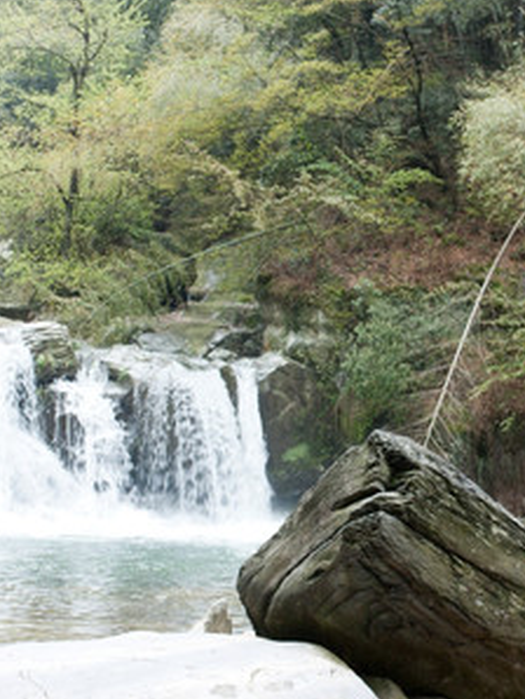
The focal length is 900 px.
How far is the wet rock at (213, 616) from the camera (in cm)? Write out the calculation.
Edge pixels: (191, 628), (233, 628)
Real size ≈ 25.8 cm
Apparent size = 233 - 191 = 42 px
Depth = focal length * real size / apparent size = 900 * 25.8 / 42 = 552.9 cm
